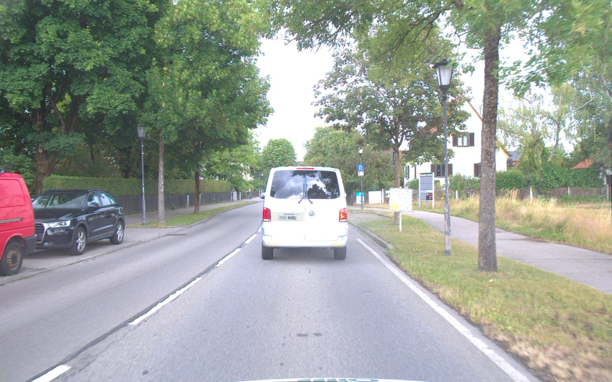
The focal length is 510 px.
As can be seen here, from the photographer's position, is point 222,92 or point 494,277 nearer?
point 494,277

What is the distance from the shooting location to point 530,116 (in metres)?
39.3

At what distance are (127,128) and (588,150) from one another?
1406 inches

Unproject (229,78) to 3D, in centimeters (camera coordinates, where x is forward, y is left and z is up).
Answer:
(2329, 370, 472)

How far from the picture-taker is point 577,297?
711cm

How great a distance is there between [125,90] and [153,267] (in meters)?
12.3

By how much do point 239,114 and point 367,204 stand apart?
18.5 meters

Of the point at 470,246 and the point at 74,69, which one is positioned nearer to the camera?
the point at 470,246

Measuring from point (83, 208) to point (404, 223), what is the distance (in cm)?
1183

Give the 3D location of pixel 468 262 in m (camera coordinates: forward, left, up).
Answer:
(10.06, -3.08, -1.39)

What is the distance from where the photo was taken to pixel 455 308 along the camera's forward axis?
6.76 meters

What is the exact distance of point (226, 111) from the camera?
74.1ft

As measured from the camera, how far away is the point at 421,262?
10247 millimetres

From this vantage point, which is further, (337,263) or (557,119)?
(557,119)

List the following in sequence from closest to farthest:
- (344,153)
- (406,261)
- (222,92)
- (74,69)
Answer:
(406,261) → (74,69) → (222,92) → (344,153)

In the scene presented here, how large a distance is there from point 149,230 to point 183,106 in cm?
490

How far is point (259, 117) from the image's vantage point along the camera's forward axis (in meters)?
22.8

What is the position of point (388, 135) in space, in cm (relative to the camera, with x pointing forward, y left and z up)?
(1773, -266, 172)

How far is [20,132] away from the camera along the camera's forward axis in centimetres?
2381

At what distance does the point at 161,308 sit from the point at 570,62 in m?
5.68

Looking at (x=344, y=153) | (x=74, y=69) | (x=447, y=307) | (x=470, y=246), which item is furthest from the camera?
(x=344, y=153)

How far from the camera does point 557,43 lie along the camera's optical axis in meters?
6.34

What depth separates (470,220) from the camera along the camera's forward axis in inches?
916
